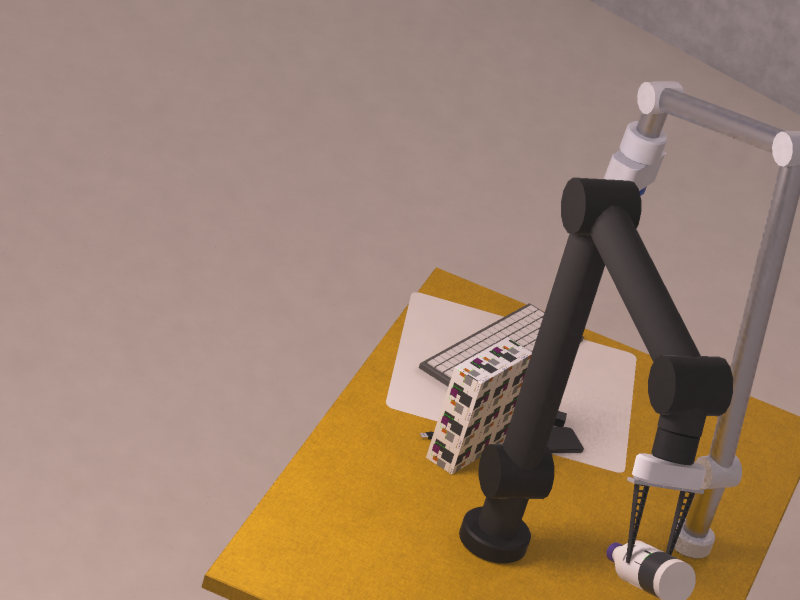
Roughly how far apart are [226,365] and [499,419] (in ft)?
5.712

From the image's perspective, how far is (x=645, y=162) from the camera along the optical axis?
5.218m

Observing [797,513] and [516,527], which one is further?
[797,513]

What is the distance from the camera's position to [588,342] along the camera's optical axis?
563.3cm

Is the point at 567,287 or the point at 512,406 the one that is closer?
the point at 567,287

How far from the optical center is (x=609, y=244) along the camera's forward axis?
4.612 meters

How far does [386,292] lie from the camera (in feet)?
23.916

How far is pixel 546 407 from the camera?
483.9cm

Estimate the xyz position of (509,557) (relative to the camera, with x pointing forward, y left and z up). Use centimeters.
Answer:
(496.9, -18.1, -42.6)

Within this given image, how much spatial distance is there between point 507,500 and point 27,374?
1.969m

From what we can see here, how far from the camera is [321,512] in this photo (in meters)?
4.969

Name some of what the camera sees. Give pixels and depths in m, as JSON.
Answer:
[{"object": "box", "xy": [478, 405], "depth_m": 5.094}]

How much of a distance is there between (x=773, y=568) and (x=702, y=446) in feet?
4.476

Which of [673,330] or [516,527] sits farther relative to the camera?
[516,527]

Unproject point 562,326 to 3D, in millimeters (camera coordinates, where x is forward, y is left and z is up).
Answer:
(4762, -258, -42)

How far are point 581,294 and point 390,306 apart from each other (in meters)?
2.528

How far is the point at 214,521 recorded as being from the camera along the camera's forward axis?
6344 millimetres

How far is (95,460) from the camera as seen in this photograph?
252.71 inches
